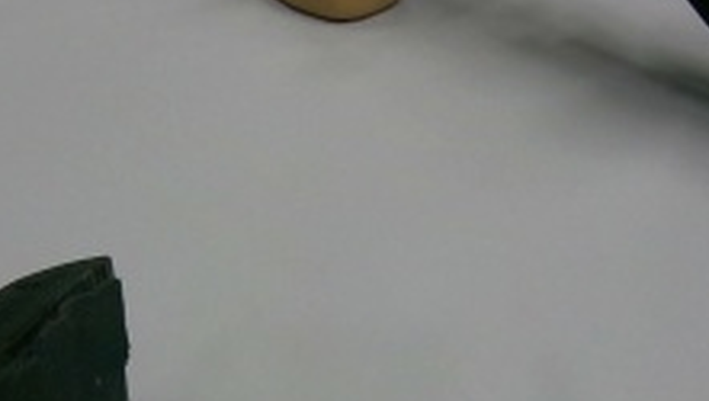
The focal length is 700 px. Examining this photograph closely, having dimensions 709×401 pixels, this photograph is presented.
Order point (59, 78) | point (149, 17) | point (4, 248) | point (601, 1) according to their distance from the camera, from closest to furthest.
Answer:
1. point (4, 248)
2. point (59, 78)
3. point (149, 17)
4. point (601, 1)

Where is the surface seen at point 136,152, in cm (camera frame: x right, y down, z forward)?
(-7.8, -1.7, 25.5)

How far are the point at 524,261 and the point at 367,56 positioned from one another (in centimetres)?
15.0

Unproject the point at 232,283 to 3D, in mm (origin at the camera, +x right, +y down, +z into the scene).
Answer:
(-37, 26, 210)

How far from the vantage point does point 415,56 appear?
0.355 m

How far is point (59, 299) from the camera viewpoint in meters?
0.080

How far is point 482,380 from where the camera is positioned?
19.5 centimetres

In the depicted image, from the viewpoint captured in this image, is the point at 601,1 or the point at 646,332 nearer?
the point at 646,332

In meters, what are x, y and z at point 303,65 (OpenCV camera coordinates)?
(-0.023, -0.061, 0.327)

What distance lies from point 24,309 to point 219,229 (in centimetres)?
15.2

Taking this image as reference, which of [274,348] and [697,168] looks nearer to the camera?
[274,348]

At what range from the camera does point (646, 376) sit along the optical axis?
0.206m

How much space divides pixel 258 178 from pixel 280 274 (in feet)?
0.164

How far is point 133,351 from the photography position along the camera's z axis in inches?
7.26

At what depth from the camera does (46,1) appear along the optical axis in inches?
13.27

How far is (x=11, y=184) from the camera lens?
231mm

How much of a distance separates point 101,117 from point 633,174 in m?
0.219

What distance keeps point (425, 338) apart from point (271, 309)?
0.152 feet

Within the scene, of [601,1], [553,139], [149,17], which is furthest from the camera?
[601,1]

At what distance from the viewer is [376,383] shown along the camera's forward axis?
188mm

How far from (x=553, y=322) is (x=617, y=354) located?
0.86 inches

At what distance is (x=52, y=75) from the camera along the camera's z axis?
28.6 cm

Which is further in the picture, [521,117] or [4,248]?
[521,117]
